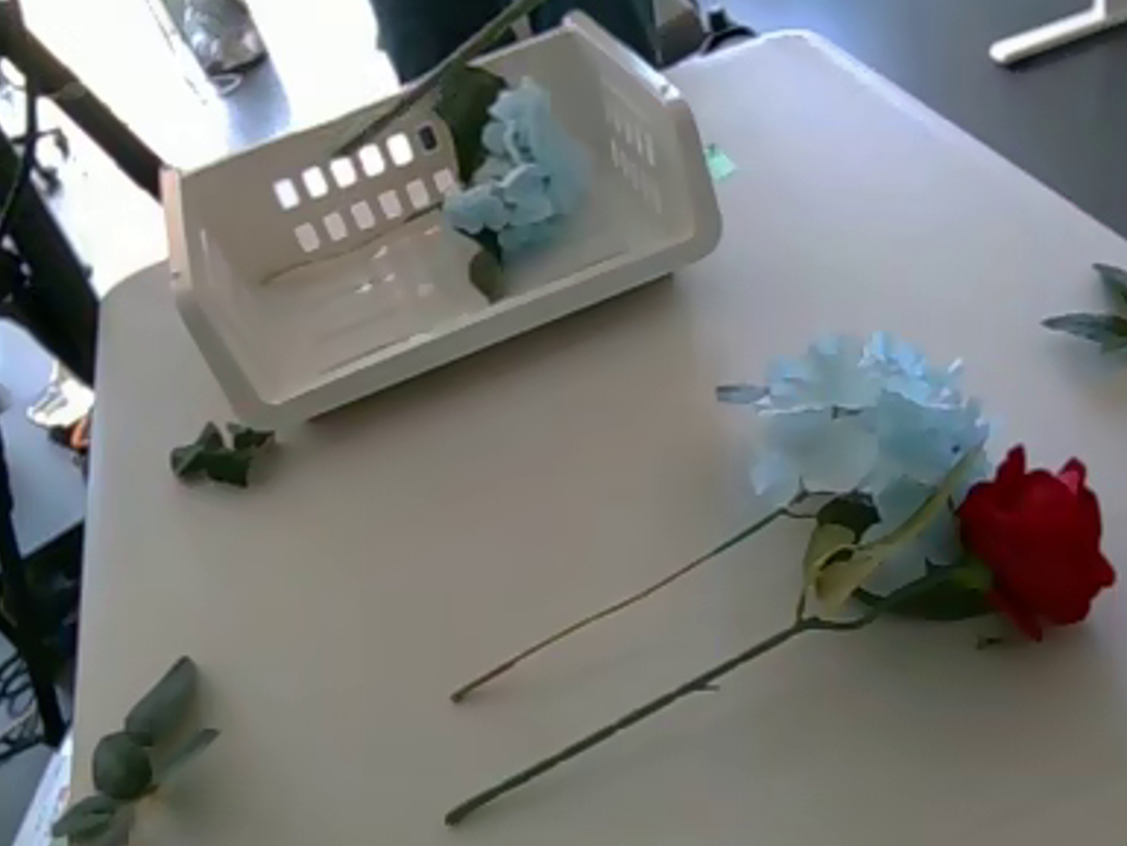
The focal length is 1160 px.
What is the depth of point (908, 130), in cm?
93.4
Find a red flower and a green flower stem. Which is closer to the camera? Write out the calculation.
Red flower: pixel (1043, 545), depth: about 51.9 cm
Green flower stem: pixel (704, 683), depth: about 57.6 cm
Depths: 51.9 < 57.6
Answer: red flower
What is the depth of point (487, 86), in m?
0.884
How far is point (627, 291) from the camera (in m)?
0.853
